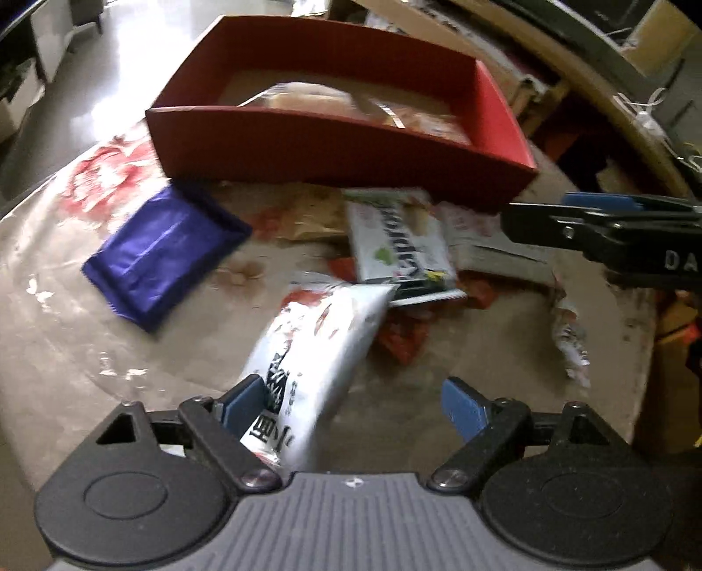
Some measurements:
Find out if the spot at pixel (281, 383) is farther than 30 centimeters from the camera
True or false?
false
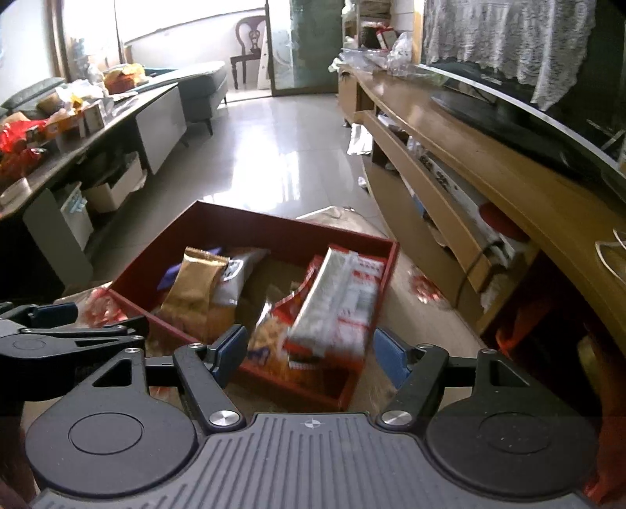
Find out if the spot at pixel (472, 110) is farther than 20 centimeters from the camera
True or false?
true
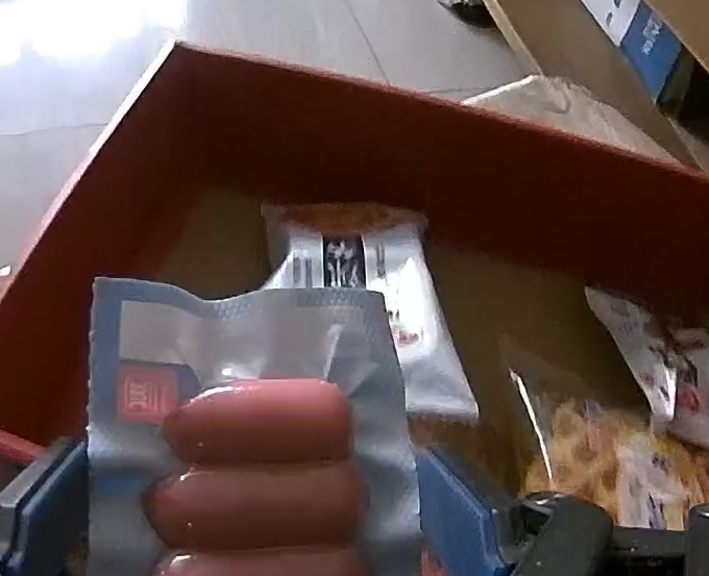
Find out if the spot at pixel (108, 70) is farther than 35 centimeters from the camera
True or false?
true
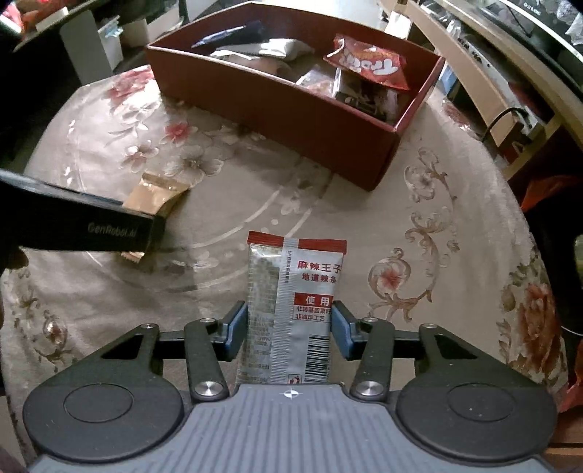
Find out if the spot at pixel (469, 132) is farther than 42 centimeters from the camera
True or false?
false
